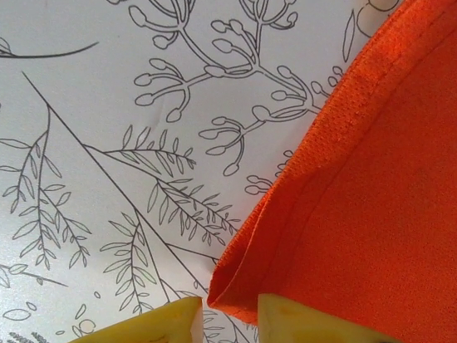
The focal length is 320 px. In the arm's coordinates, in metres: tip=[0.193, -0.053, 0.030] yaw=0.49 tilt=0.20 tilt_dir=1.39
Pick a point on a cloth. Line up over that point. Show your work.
Cloth: at (366, 233)
Going straight down, the gripper lands at: (225, 285)
Offset right in the picture ≈ 0.050 m
Offset up in the picture ≈ 0.013 m
Picture right, in the arm's axes = (cos(yaw), sin(yaw)) = (cos(0.49), sin(0.49)) = (0.882, 0.471)
Picture up, in the arm's axes = (-sin(yaw), cos(yaw)) = (-0.471, 0.882)
Move = offset right × picture right + offset up × picture up = 0.050 × (0.882, 0.471) + 0.013 × (-0.471, 0.882) = (0.038, 0.035) m
New position = tip + move = (0.193, -0.053) + (0.038, 0.035) = (0.231, -0.018) m
Length of the move = √(0.038² + 0.035²) = 0.052 m
Lined up before the move (within 0.02 m)? 0.052 ≥ 0.02, so no
